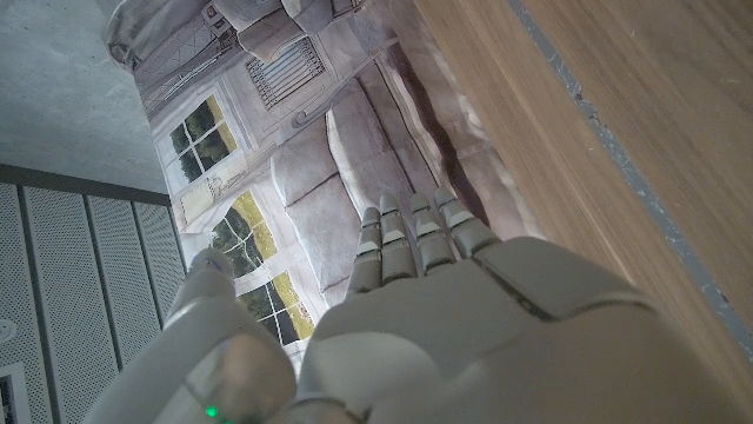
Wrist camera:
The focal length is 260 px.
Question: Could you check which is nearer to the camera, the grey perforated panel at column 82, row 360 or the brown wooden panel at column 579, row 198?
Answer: The brown wooden panel.

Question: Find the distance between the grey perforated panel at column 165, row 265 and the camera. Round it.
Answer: About 1.41 meters.

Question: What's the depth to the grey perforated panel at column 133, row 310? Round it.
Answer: About 1.21 meters.

